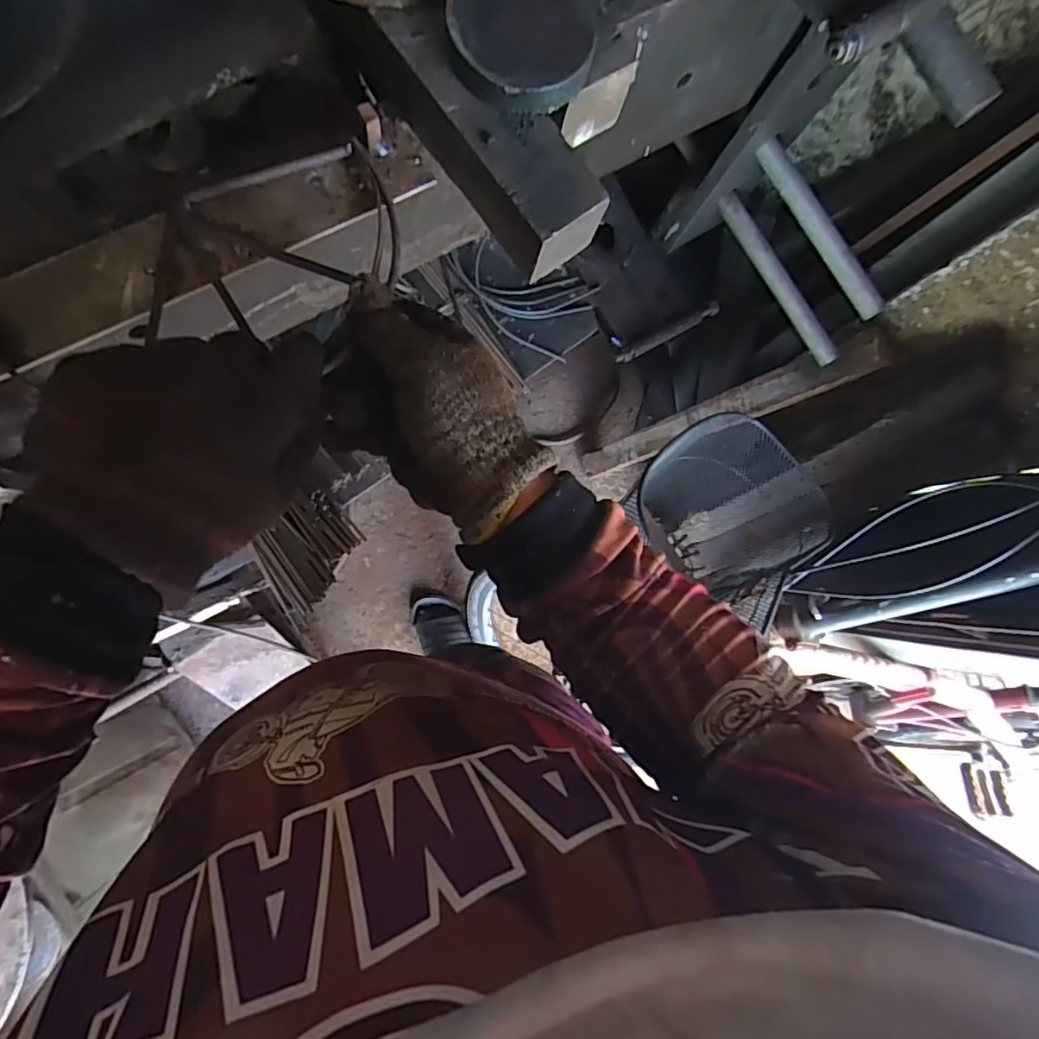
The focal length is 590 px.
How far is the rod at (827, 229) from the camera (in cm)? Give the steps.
Edge pixels: (763, 143), (876, 316)
Physical size ≈ 23.4 cm
Size in the image = √((876 − 763)² + (316 − 143)²) = 207 px
Distance = focal length × physical size / size in the image = 590 × 23.4 / 207 = 66.7 cm
